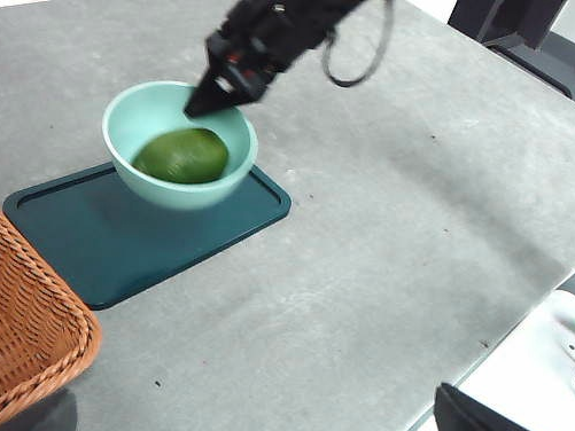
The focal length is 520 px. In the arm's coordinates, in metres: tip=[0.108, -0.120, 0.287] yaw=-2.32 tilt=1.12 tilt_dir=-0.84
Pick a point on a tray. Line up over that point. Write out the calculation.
Tray: pixel (113, 235)
Where the gripper would land: below the image
Gap right in the image ≈ -0.100 m
Gap up in the image ≈ 0.316 m
Image right, in the arm's axes = (cos(yaw), sin(yaw)) = (cos(-2.32), sin(-2.32)) = (-0.681, -0.732)
Image up, in the arm's axes = (-sin(yaw), cos(yaw)) = (0.732, -0.681)
Move = gap right · image right + gap up · image up = -0.100 · (-0.681, -0.732) + 0.316 · (0.732, -0.681) = (0.299, -0.142) m
New position = tip + move = (0.108, -0.120) + (0.299, -0.142) = (0.407, -0.262) m
Distance to move = √(0.299² + (-0.142)²) = 0.331 m
Already lined up (within 0.02 m)? 0.331 ≥ 0.02, so no
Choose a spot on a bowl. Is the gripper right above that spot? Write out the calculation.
Bowl: pixel (129, 120)
Where the gripper would land: below the image
Gap right in the image ≈ -0.094 m
Gap up in the image ≈ 0.385 m
Image right, in the arm's axes = (cos(yaw), sin(yaw)) = (cos(-2.32), sin(-2.32)) = (-0.681, -0.732)
Image up, in the arm's axes = (-sin(yaw), cos(yaw)) = (0.732, -0.681)
Move = gap right · image right + gap up · image up = -0.094 · (-0.681, -0.732) + 0.385 · (0.732, -0.681) = (0.346, -0.193) m
New position = tip + move = (0.108, -0.120) + (0.346, -0.193) = (0.454, -0.313) m
Distance to move = √(0.346² + (-0.193)²) = 0.396 m
Lined up (within 0.02 m)? 0.396 ≥ 0.02, so no
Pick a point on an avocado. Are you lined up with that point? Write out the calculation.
Avocado: pixel (181, 155)
Where the gripper would land: below the image
Gap right in the image ≈ -0.041 m
Gap up in the image ≈ 0.366 m
Image right, in the arm's axes = (cos(yaw), sin(yaw)) = (cos(-2.32), sin(-2.32)) = (-0.681, -0.732)
Image up, in the arm's axes = (-sin(yaw), cos(yaw)) = (0.732, -0.681)
Move = gap right · image right + gap up · image up = -0.041 · (-0.681, -0.732) + 0.366 · (0.732, -0.681) = (0.296, -0.219) m
New position = tip + move = (0.108, -0.120) + (0.296, -0.219) = (0.404, -0.339) m
Distance to move = √(0.296² + (-0.219)²) = 0.368 m
Lined up (within 0.02 m)? 0.368 ≥ 0.02, so no
